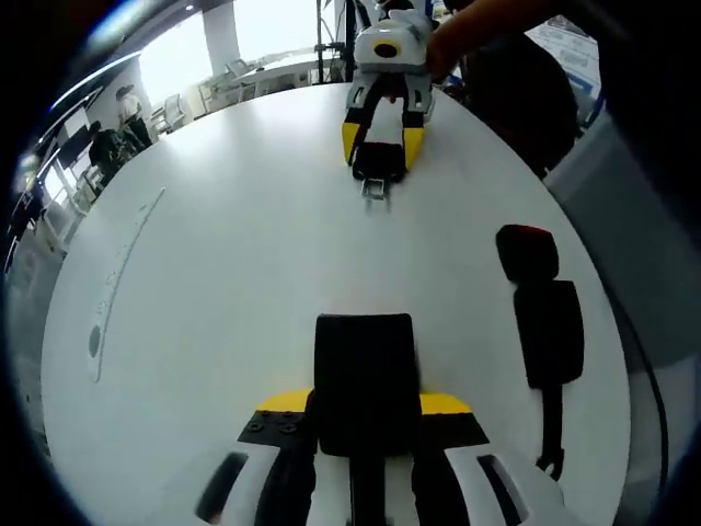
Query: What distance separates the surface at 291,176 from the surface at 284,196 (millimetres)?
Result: roughly 34 millimetres
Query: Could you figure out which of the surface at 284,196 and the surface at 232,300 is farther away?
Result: the surface at 284,196
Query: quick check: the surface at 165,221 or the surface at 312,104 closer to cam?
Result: the surface at 165,221
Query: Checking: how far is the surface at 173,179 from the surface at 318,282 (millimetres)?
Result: roughly 340 millimetres
